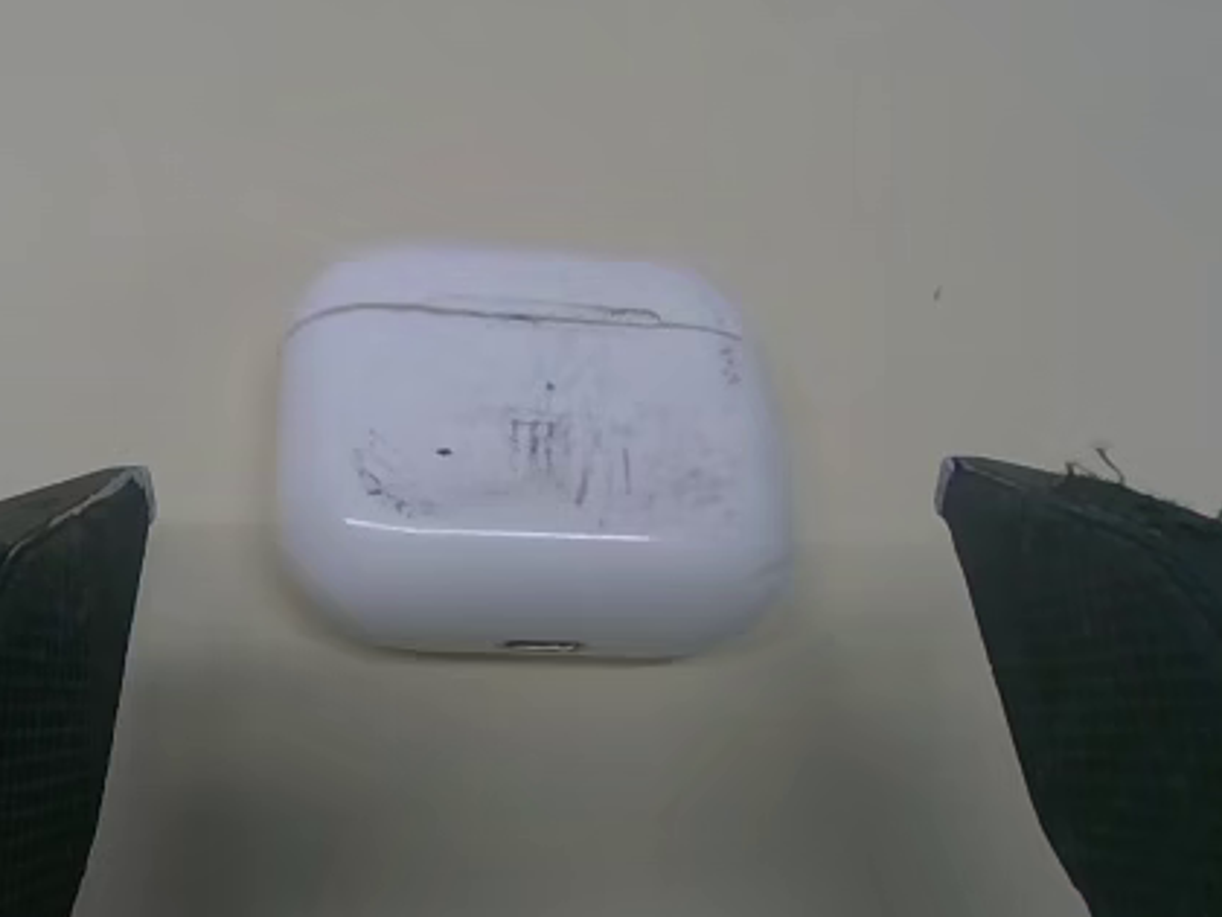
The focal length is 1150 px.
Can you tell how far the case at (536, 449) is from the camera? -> 0.104 meters
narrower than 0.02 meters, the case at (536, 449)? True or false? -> False
